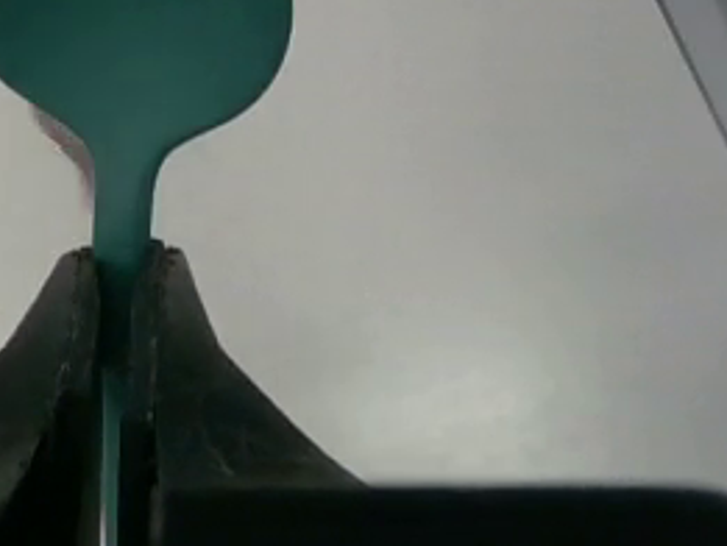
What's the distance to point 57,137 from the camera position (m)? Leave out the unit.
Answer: 0.426
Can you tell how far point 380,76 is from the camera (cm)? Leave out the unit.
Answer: 42.8
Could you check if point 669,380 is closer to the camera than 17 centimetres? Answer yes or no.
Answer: No.
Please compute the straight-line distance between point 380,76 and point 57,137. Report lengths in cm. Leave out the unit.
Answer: 13.0
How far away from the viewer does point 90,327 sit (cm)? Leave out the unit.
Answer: 11.2
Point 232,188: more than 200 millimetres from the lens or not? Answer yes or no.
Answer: Yes.
